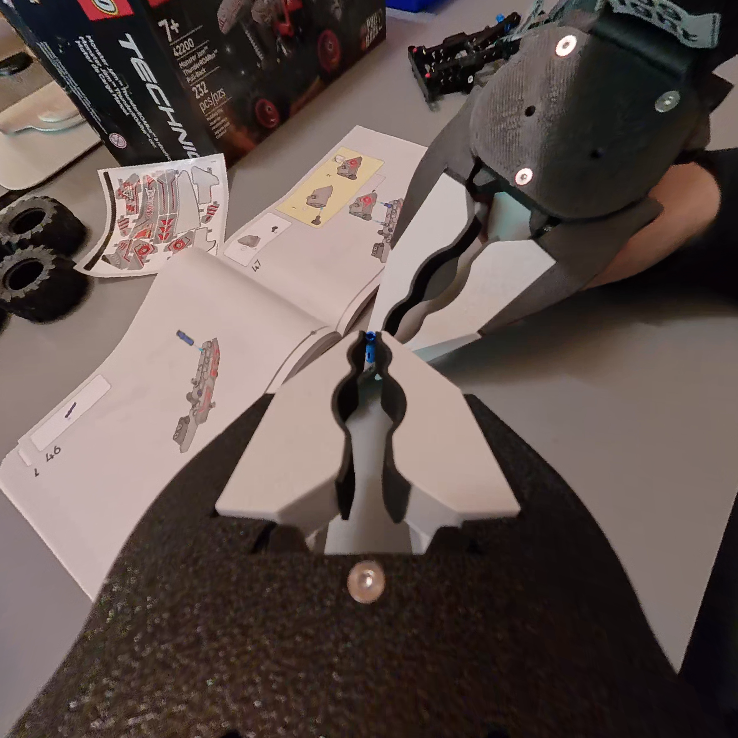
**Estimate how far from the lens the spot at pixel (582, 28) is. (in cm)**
Around 10.8 cm

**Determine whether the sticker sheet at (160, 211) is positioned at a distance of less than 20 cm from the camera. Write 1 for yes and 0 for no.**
0

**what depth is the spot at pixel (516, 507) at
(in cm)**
Around 6.5 cm

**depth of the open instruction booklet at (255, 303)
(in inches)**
Around 7.8 in

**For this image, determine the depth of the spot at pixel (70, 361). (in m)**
Around 0.220 m

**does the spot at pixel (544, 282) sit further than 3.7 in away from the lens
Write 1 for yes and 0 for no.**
1

